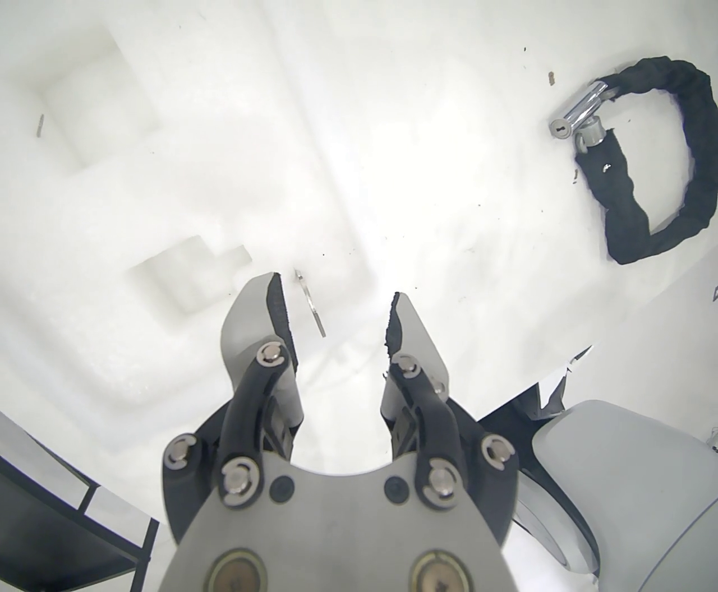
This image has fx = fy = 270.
Input: Can you tell how far the spot at pixel (220,46) is from the camera?
Output: approx. 11.5 cm
Input: What distance is there between the spot at pixel (262,292) and the spot at pixel (533,162)?
Output: approx. 23.4 cm
Input: Which is more close to camera, the spot at pixel (262,292) or the spot at pixel (329,351)?
Output: the spot at pixel (262,292)
Input: What's the spatial distance between the spot at pixel (265,564) and the spot at pixel (386,47)?
Output: approx. 23.9 cm
Input: Checking: how far is the spot at pixel (270,37) from the spot at pixel (329,351)?
Output: approx. 19.6 cm
Input: How far is the spot at pixel (386,47) from me, looking through this camera?
Output: approx. 15.9 cm
